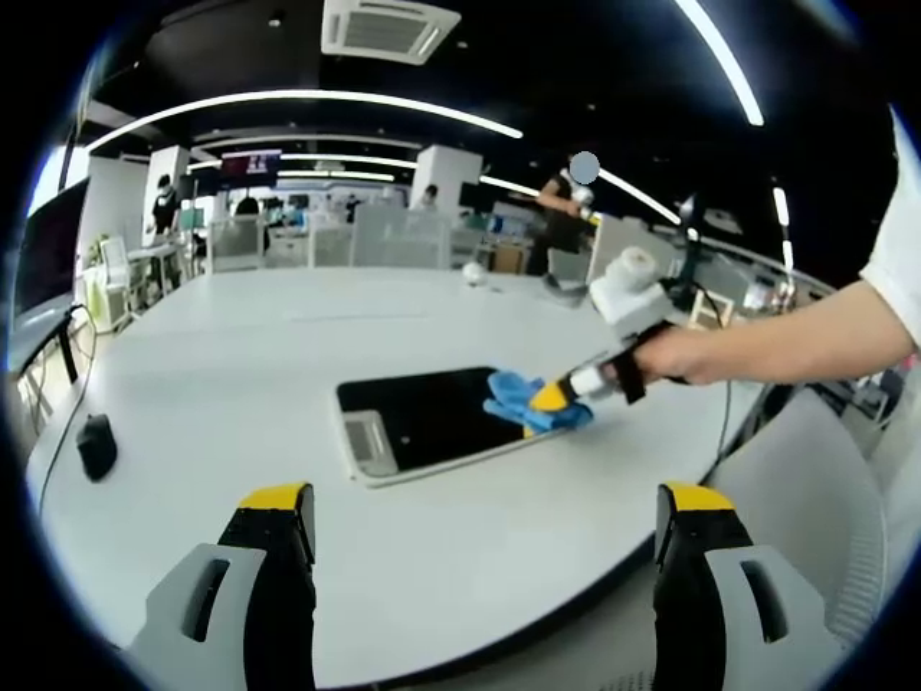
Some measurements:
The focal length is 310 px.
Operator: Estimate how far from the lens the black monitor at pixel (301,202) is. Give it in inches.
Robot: 191.6 inches
